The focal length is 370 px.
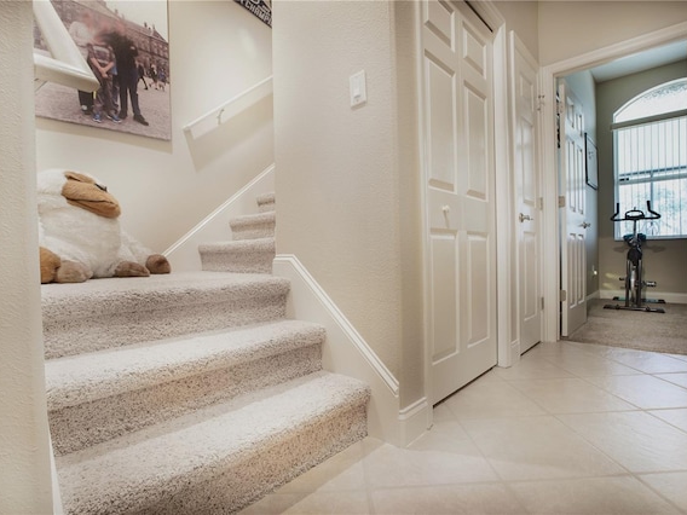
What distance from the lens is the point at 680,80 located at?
178 inches

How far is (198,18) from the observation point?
7.93 ft

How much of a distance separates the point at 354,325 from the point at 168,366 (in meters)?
0.65

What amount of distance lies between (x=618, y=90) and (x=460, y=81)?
4719 mm

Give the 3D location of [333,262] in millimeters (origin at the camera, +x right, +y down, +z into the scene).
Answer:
(-40, 22, 1483)

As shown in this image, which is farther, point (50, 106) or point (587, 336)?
point (587, 336)

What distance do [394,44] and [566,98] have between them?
2.41 m

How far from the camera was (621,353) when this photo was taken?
2338mm

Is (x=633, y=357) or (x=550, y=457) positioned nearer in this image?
(x=550, y=457)

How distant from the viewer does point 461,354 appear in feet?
5.78

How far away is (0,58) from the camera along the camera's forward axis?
1.59 feet

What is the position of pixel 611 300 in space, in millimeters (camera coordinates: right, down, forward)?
(3574, 571, 4814)

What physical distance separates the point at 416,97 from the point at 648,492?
4.66 feet

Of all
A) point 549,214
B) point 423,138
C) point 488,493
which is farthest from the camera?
point 549,214

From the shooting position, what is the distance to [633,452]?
118 centimetres

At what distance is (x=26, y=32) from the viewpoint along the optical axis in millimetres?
510

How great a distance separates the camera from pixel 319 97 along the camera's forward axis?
1540 millimetres

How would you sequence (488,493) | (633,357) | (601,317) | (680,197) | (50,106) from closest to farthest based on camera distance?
(488,493) → (50,106) → (633,357) → (601,317) → (680,197)

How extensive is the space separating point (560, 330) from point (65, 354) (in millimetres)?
3016

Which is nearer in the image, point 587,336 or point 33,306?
point 33,306

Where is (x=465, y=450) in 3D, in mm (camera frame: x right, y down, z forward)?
(412, 651, 1230)

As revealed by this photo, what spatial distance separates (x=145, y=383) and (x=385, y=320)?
2.48 ft

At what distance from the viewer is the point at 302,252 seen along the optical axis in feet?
5.29
